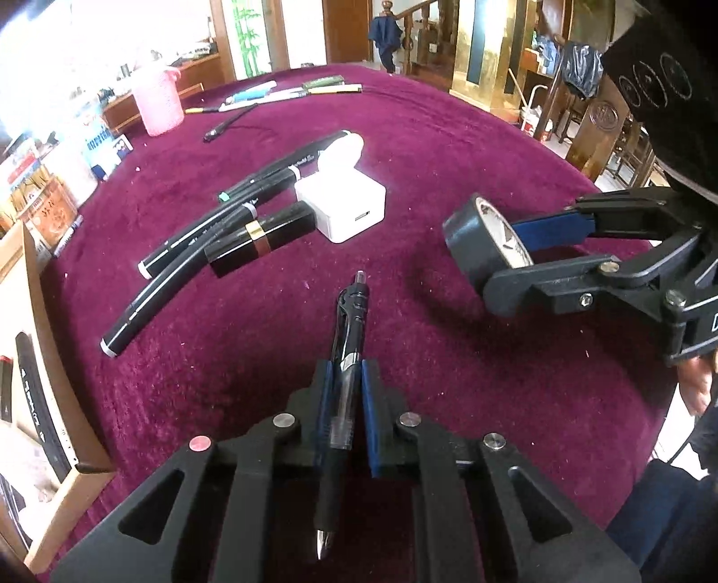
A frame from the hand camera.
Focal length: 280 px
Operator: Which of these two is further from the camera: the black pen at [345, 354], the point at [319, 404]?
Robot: The black pen at [345, 354]
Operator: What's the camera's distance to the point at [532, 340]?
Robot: 13.0 centimeters
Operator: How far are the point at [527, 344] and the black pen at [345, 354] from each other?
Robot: 10.2 centimeters
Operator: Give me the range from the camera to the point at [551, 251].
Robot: 15.4 centimeters
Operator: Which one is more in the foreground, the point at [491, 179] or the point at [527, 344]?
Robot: The point at [527, 344]
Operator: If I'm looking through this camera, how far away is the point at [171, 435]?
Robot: 11.0 centimeters
